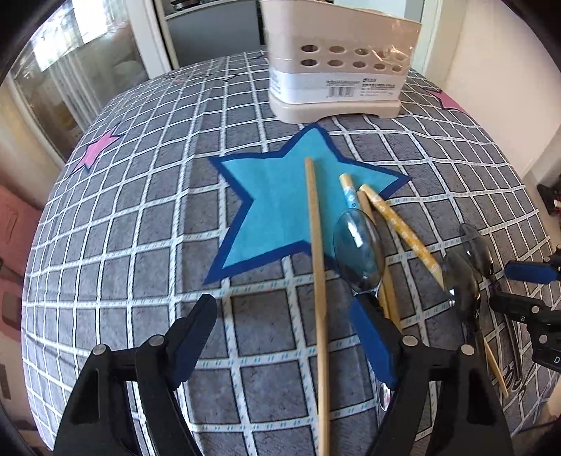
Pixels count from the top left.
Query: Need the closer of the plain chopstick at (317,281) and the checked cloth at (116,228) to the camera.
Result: The plain chopstick is closer to the camera.
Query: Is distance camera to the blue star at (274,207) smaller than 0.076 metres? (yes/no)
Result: No.
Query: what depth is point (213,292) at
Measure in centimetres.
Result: Depth: 12.6 centimetres.
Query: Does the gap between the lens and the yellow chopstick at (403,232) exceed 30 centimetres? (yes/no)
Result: No.
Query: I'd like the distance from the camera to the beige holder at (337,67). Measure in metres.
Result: Looks like 0.145 metres.
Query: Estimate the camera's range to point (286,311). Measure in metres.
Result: Maybe 0.120 metres.
